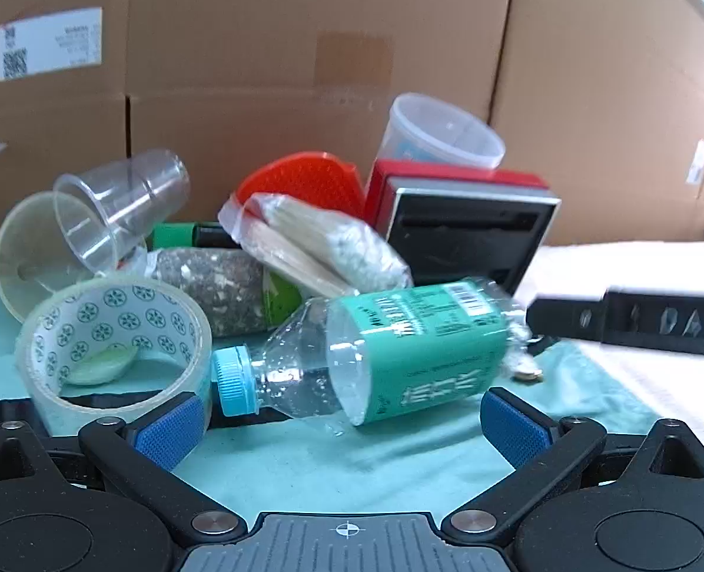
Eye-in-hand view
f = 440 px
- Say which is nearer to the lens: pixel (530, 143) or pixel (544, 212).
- Pixel (544, 212).
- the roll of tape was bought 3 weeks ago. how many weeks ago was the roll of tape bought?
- the roll of tape was bought 3 weeks ago.
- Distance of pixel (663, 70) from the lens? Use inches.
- About 19.2 inches from the camera.
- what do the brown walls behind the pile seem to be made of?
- they look like they're made of cardboard.
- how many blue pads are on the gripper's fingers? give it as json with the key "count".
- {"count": 2}
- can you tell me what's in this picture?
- a robot gripper faces a cluttered pile of items, including a bottle with a green label, a roll of tape, clear cups and a red and black box-like object, on a light blue cloth in front of cardboard.
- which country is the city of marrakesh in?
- it's in morocco
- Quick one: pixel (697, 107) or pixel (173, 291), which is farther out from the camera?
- Probably pixel (697, 107).
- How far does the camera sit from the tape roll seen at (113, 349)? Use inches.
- Roughly 8.5 inches from the viewpoint.
